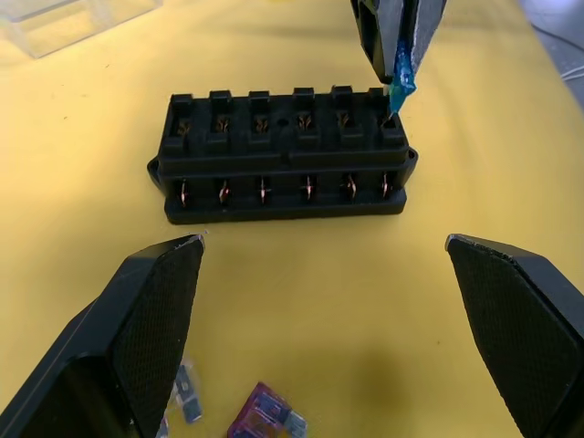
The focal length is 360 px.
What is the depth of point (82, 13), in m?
0.218
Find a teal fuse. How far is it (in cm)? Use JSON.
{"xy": [399, 86], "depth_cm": 11.0}
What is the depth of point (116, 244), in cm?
13.7
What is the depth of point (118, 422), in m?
0.061
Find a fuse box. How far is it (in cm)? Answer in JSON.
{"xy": [283, 156], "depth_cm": 12.9}
